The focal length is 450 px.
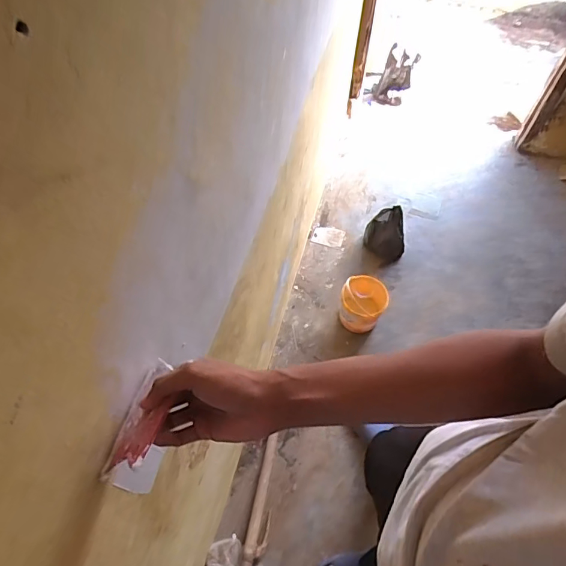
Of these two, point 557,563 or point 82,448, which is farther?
point 82,448

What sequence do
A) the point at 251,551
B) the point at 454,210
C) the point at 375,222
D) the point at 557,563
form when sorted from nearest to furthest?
1. the point at 557,563
2. the point at 251,551
3. the point at 375,222
4. the point at 454,210

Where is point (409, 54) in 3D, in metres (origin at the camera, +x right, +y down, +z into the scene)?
(0.585, -1.057, 2.076)

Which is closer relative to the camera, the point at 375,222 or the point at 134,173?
the point at 134,173

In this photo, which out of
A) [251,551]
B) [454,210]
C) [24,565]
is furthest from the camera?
[454,210]

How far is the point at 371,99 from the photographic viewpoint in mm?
2162

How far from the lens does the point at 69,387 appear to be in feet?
1.142

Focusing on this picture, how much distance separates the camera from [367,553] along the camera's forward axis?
1.215 metres

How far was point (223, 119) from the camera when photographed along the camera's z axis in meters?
0.544

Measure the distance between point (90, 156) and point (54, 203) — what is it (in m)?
0.045

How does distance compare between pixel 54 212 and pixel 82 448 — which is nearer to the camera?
pixel 54 212

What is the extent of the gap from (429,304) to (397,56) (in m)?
1.197

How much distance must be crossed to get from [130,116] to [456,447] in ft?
1.489

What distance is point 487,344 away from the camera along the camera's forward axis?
41.1 centimetres

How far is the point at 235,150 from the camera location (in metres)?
0.599

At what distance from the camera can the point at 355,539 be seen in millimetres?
1266

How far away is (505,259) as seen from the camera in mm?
1775

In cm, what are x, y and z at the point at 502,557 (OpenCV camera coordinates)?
(15.2, 19.1, 31.0)

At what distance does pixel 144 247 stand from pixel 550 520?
0.371 metres

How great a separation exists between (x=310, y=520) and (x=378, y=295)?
73.6 cm

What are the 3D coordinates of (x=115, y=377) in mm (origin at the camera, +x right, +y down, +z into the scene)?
(-155, 88, 415)

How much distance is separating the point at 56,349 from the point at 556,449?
1.158 ft

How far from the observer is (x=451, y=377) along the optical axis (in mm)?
411
